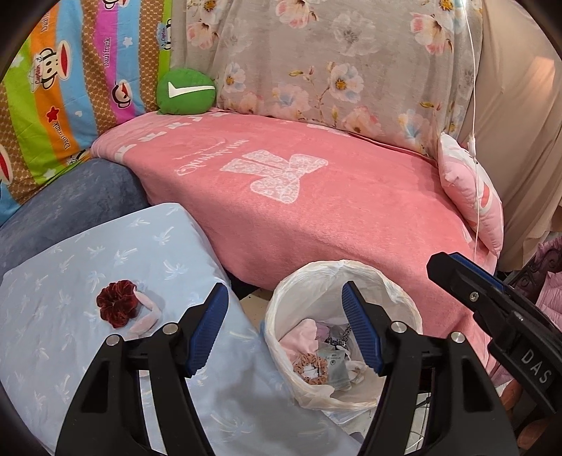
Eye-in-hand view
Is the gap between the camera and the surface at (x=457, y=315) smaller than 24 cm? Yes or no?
No.
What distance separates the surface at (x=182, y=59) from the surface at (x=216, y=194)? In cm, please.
109.1 cm.
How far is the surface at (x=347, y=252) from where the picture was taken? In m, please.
0.383 m.
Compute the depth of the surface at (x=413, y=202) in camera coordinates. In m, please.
0.504 m.
